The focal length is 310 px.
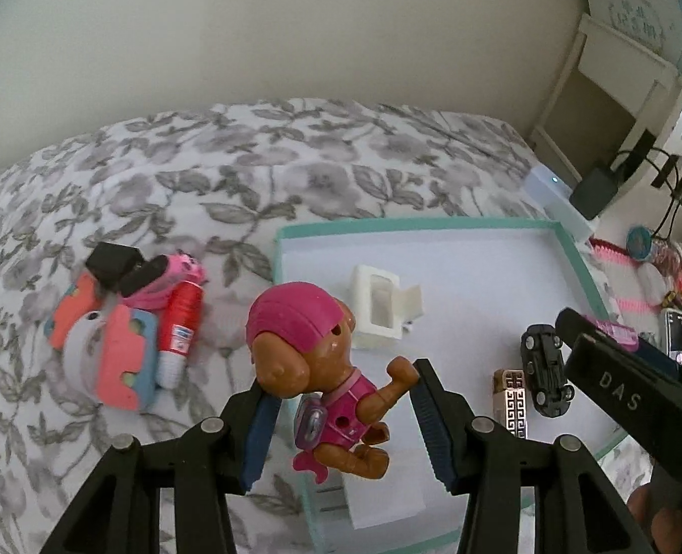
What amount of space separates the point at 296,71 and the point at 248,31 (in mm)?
99

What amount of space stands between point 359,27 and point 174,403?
495 millimetres

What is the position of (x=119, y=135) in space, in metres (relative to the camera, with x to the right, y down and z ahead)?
(-0.327, -0.212, 0.336)

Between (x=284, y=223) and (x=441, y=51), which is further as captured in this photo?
(x=441, y=51)

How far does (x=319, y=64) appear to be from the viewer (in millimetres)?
382

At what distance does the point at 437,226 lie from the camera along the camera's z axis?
0.251 metres

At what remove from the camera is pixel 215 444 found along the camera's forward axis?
0.069 meters

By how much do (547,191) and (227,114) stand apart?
42.7 cm

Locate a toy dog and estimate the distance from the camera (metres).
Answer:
[324, 370], 0.093 metres

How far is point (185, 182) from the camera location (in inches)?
10.73

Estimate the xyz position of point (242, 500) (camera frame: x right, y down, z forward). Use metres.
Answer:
(-0.061, 0.137, 0.147)

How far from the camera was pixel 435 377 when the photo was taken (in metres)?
0.098

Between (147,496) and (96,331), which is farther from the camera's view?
(96,331)

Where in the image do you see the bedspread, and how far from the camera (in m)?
(193, 168), 0.278 m

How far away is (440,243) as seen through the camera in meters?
0.263

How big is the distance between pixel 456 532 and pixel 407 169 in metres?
0.333

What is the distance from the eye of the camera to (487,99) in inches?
17.23

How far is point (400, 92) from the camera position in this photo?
429mm

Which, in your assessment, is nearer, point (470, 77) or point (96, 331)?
point (96, 331)
